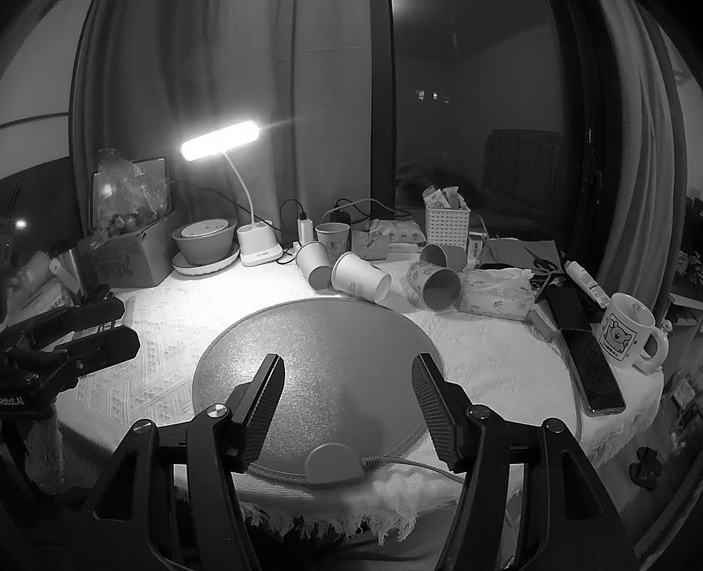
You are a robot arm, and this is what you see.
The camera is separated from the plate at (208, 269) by 55cm.
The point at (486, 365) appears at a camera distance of 31cm.
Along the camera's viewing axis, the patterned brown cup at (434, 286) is 43cm out.
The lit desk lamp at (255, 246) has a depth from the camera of 62cm.
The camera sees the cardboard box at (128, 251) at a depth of 44cm.
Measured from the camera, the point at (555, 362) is 28cm away.
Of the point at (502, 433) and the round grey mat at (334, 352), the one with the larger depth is the round grey mat at (334, 352).
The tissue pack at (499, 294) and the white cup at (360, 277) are 22cm apart.
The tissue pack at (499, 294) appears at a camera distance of 37cm.
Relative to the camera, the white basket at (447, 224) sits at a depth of 57cm.
